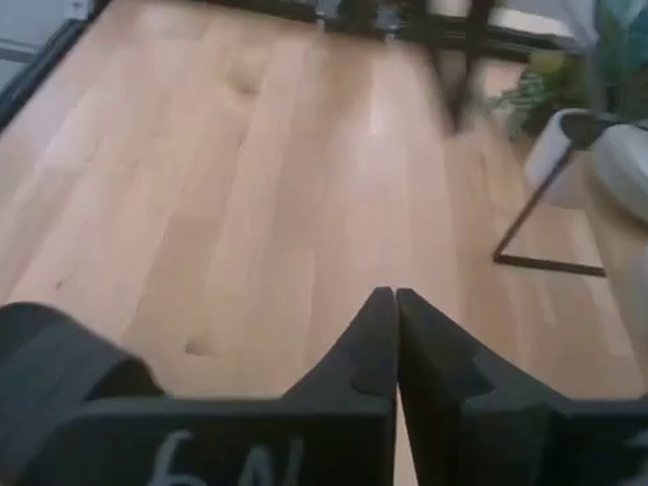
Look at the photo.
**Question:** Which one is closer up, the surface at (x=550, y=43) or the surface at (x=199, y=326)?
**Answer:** the surface at (x=199, y=326)

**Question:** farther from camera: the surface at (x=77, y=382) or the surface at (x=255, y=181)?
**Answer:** the surface at (x=255, y=181)

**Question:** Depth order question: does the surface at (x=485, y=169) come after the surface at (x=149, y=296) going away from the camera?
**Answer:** yes

